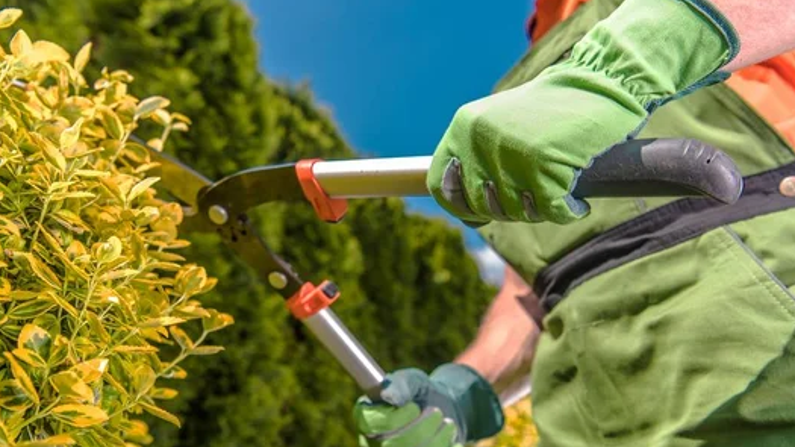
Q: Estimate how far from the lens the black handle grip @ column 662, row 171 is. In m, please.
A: 0.717m
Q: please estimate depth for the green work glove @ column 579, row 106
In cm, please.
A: 74.8cm
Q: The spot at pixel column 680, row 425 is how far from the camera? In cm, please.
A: 91.7cm
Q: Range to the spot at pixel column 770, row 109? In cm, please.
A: 95.2cm
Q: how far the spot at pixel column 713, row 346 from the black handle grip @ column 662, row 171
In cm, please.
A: 23.1cm
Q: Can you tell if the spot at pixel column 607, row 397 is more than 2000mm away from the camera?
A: No
